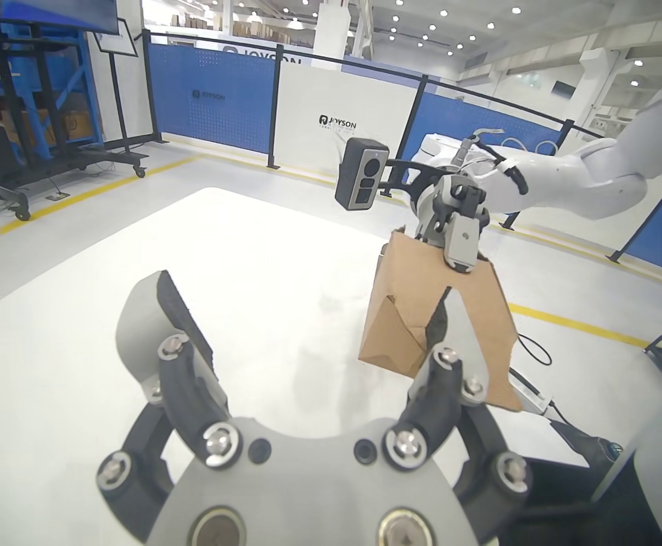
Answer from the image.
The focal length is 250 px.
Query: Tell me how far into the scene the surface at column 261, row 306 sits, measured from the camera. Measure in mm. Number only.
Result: 366
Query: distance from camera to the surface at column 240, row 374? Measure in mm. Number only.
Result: 278
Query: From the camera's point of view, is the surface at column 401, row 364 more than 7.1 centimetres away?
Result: Yes.
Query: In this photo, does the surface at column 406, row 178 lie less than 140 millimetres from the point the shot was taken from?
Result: No.
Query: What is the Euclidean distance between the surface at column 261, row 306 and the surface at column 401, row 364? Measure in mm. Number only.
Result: 248
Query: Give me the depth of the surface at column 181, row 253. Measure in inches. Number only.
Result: 16.5
